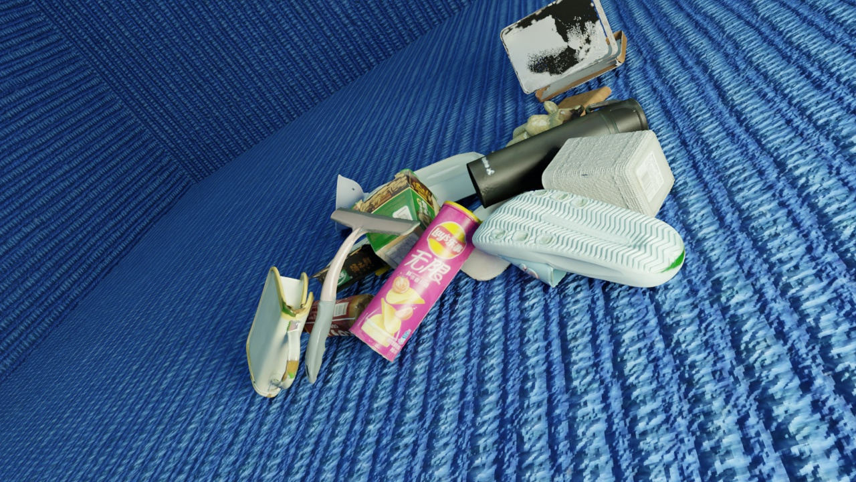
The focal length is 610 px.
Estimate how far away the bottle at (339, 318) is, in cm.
91.0
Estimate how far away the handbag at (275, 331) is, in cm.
86.7
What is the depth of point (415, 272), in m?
0.753
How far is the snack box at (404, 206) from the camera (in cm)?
92.0
